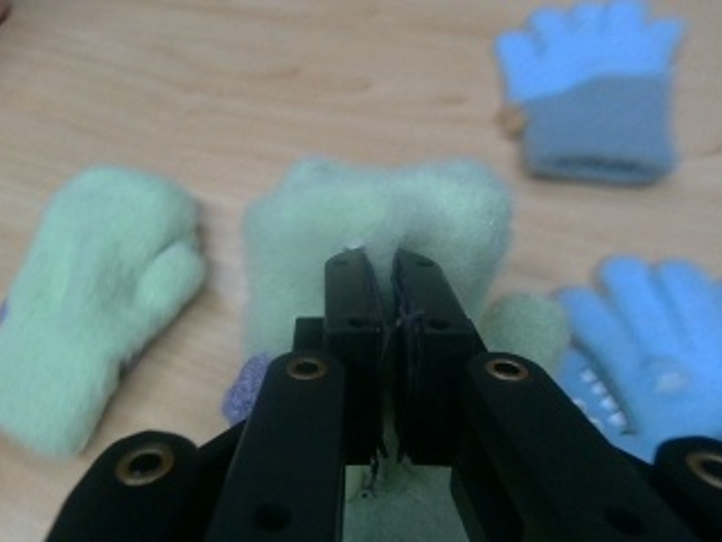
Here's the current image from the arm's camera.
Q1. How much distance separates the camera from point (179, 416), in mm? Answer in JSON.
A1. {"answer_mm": 173}

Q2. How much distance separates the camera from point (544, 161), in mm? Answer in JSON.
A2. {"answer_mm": 211}

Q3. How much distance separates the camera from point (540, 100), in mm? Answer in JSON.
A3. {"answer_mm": 234}

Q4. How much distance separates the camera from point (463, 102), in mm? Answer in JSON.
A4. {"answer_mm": 249}

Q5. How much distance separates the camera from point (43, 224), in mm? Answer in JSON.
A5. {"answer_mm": 197}

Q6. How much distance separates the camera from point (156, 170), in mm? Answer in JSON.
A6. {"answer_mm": 236}

